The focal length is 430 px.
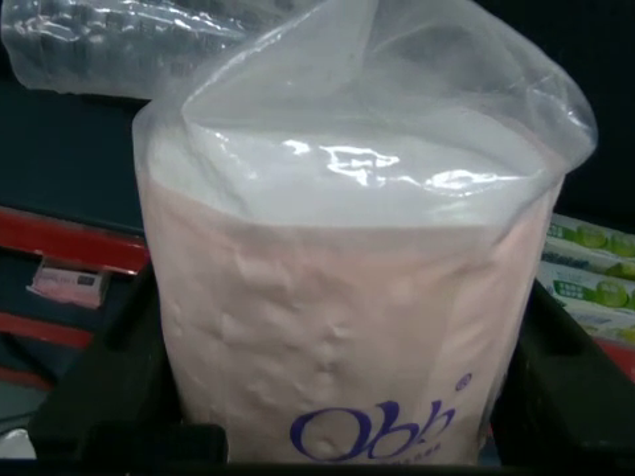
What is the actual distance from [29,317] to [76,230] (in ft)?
1.510

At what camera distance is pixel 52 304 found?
72.5 centimetres

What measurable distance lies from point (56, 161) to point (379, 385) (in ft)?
1.391

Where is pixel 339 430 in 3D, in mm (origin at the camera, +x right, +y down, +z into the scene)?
(4, 35, 78)

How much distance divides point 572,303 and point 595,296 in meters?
0.024

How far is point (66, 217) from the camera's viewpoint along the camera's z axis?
37.4 cm

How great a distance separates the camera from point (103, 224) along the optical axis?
37.8 centimetres

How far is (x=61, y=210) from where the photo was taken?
0.374 meters

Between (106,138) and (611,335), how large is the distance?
52.1 cm

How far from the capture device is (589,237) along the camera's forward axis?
413mm

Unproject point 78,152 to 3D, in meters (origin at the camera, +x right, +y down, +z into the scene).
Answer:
(-0.233, -0.083, 0.404)

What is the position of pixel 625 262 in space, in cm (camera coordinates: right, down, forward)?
(27.9, 2.2, 40.6)

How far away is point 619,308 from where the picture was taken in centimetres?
38.3

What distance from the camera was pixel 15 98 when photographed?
16.35 inches

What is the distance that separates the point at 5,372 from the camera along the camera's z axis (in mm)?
1008

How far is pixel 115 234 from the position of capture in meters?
0.377
